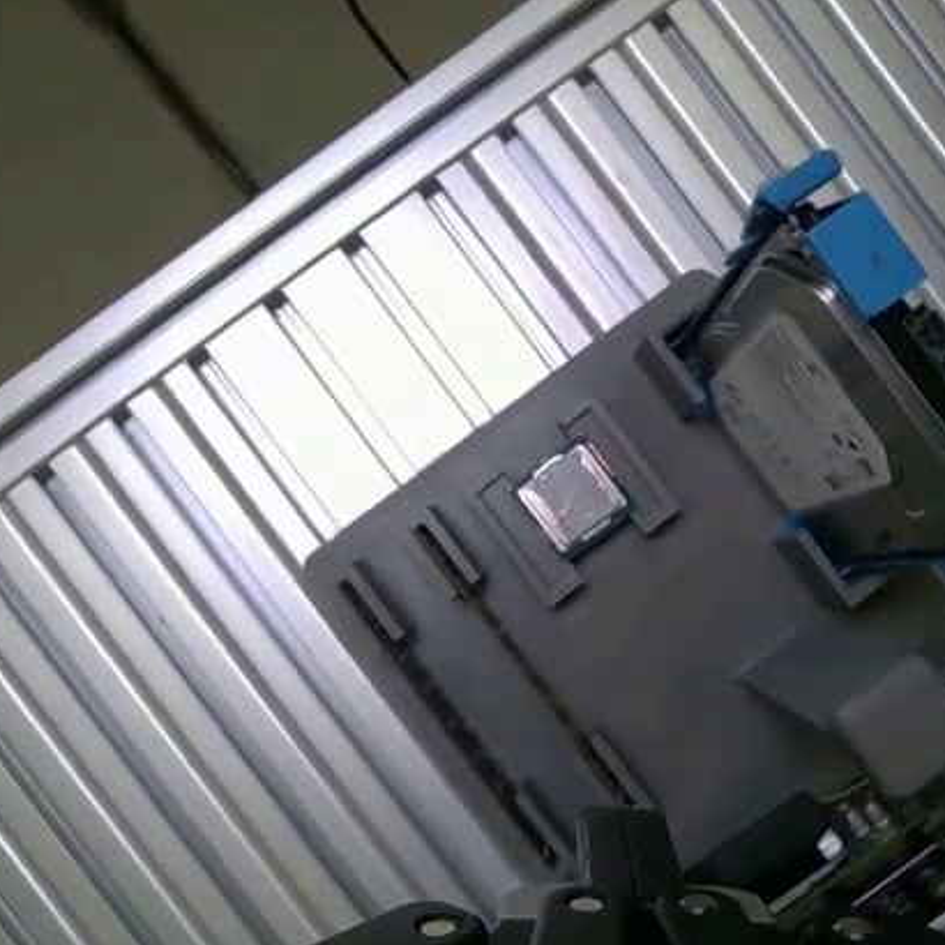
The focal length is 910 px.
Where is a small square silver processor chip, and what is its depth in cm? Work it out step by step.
Location: (572, 499)
Edges: (537, 522), (610, 473)
Apparent size = sqrt((610 - 537)^2 + (522 - 473)^2) = 88 px
Real size ≈ 3.4 cm
Depth = focal length * real size / apparent size = 910 * 3.4 / 88 = 35.2 cm
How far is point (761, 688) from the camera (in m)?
0.337
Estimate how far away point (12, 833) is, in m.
0.367
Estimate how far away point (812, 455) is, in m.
0.298
